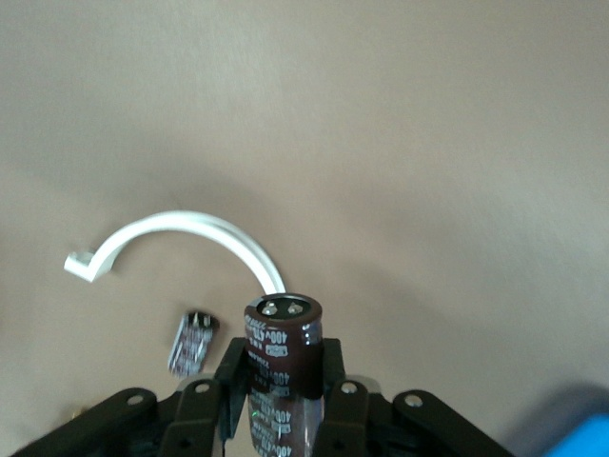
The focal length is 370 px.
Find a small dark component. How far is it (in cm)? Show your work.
Pixel: (193, 341)
Endpoints: (179, 376), (204, 312)
Size in the image = √((204 − 179)² + (376 − 312)²) = 69 px
True size ≈ 5.3 cm
Depth = focal length × true size ÷ size in the image = 370 × 5.3 ÷ 69 = 28.4 cm
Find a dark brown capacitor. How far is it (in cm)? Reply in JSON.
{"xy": [283, 347], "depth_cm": 13.5}
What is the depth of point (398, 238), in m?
0.275
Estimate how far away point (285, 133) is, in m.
0.264
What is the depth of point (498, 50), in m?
0.238
